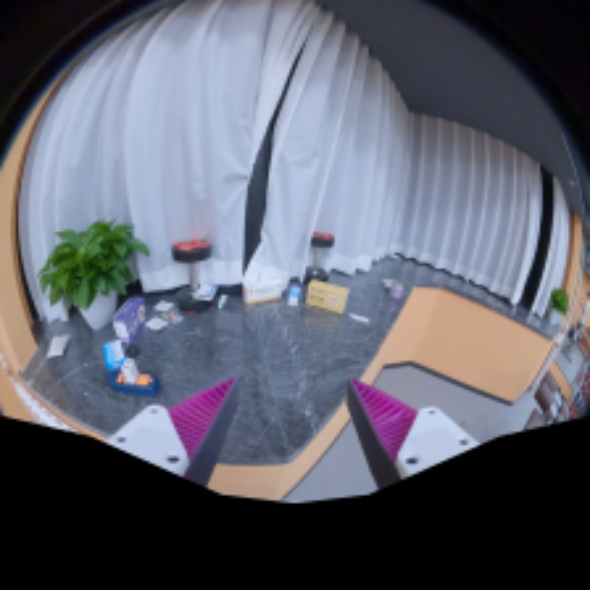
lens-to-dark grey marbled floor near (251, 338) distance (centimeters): 78.7
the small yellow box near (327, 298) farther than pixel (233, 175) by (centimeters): 27.0
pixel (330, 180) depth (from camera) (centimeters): 107.5
